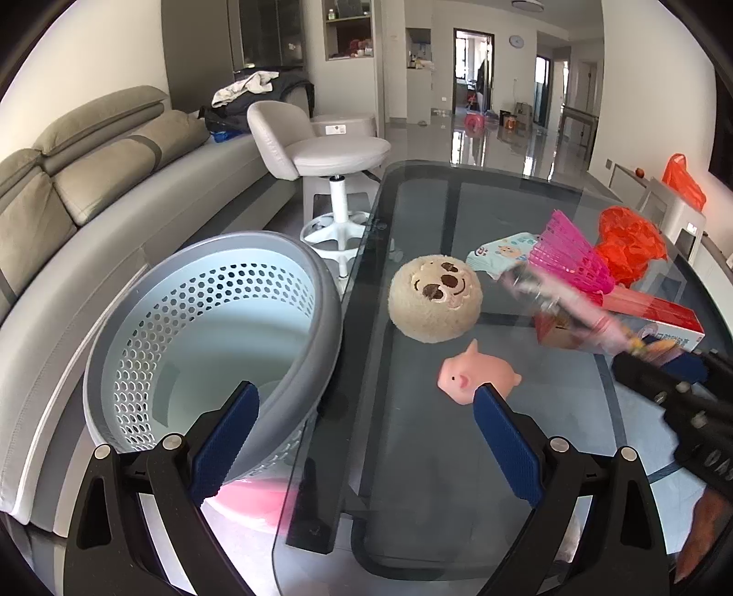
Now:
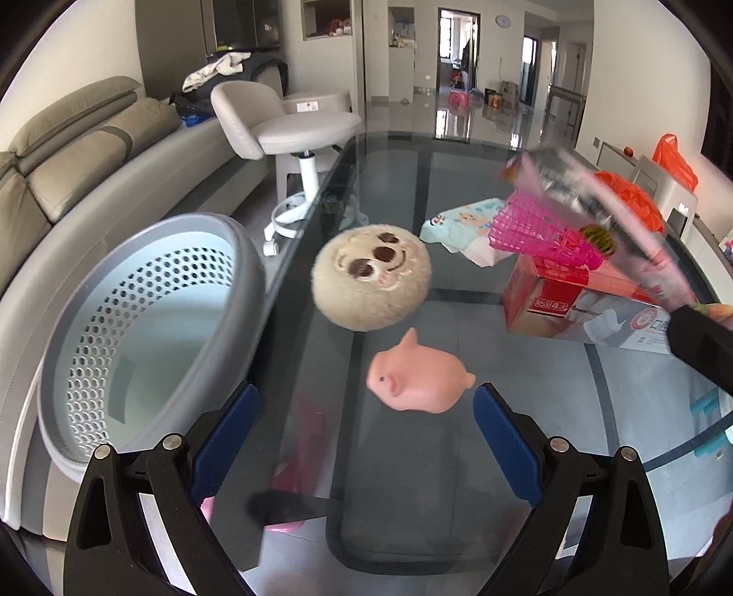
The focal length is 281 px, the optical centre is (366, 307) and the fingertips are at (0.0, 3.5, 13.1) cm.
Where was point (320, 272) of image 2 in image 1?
[399, 293]
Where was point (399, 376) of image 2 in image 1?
[469, 375]
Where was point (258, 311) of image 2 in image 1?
[339, 328]
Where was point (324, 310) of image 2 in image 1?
[402, 325]
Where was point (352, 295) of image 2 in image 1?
[429, 312]
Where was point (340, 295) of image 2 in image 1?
[418, 313]
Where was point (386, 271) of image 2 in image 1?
[453, 295]
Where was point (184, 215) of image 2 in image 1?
[245, 232]
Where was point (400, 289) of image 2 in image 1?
[463, 310]
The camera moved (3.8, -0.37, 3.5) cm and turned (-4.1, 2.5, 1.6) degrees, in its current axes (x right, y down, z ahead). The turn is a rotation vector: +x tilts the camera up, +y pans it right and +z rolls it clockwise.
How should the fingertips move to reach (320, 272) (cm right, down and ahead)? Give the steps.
Match in image 1: (399, 293)
Lens distortion: small
With the camera's turn undone = (399, 293) rotated by (4.1, -2.5, -1.6) degrees = (386, 272)
Shift in x = 386 - 320 = 66 px
Pixels from centre = 386 - 366 = 20 px
Depth = (focal length * move right - pixels from centre * move ahead) / shift = (281 * 3.8 - 20 * 3.5) / 66 = (1067.8 - 70) / 66 = 997.8 / 66 = 15.1 cm
Right of the camera = (x - centre x) * depth / focal length = (320 - 366) * 15.1 / 281 = -2.5 cm
Down from the camera = (y - centre y) * depth / focal length = (272 - 307) * 15.1 / 281 = -1.9 cm
Offset = (right, down, depth) - fingertips = (-2.5, -1.9, 15.1) - (0.0, 3.5, 13.1) = (-2.5, -5.4, 2.0) cm
Between the fingers? no
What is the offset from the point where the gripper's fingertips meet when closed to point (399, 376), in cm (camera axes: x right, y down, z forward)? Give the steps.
Match in image 1: (469, 375)
Lens distortion: too large to triangulate
Depth by eye: about 12.5 cm
Right of the camera = (x - centre x) * depth / focal length = (399 - 366) * 12.5 / 281 = 1.5 cm
Down from the camera = (y - centre y) * depth / focal length = (376 - 307) * 12.5 / 281 = 3.1 cm
Offset = (right, down, depth) - fingertips = (1.5, 3.1, 12.5) - (0.0, 3.5, 13.1) = (1.5, -0.4, -0.6) cm
Between the fingers? yes
